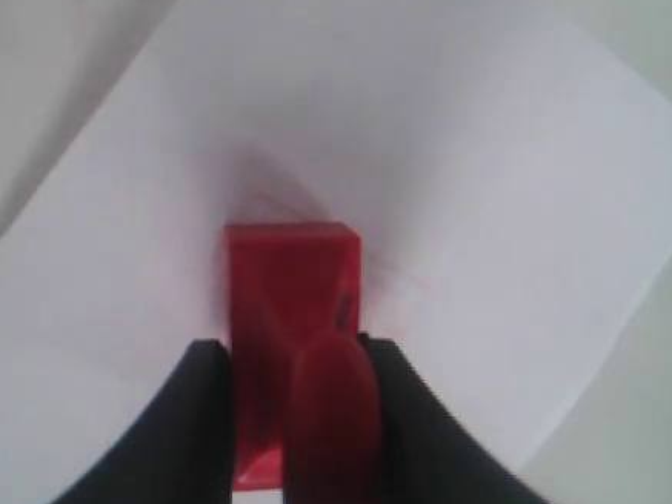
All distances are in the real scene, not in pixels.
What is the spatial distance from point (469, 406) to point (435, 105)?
8.0cm

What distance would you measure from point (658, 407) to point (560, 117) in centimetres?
10.9

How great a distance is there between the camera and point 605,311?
0.247m

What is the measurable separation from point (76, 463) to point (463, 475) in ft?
0.283

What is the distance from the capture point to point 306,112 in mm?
169

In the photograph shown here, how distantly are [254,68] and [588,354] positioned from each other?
0.471 ft

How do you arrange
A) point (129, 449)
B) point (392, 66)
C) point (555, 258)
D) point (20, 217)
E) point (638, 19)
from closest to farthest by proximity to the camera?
point (129, 449) < point (20, 217) < point (392, 66) < point (555, 258) < point (638, 19)

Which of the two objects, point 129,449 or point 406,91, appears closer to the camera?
point 129,449

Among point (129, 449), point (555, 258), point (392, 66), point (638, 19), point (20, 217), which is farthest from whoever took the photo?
point (638, 19)

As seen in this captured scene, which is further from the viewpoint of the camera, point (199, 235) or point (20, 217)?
point (199, 235)

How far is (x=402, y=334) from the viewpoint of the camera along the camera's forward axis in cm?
19.2

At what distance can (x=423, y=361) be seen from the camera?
197 millimetres

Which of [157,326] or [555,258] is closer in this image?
[157,326]

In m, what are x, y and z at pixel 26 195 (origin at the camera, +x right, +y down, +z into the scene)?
(-0.055, -0.010, 0.131)

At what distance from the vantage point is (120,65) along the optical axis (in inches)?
5.53

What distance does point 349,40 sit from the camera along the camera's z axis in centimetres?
17.6

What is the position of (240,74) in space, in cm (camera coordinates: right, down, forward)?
(-2.0, -3.8, 15.8)

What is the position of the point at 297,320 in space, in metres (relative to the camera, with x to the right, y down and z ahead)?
(-0.006, 0.011, 0.119)

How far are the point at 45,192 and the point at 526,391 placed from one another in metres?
0.149

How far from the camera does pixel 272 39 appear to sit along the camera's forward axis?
0.162m

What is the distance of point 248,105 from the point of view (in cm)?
15.9

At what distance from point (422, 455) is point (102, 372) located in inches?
3.08

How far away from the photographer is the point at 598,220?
243 mm
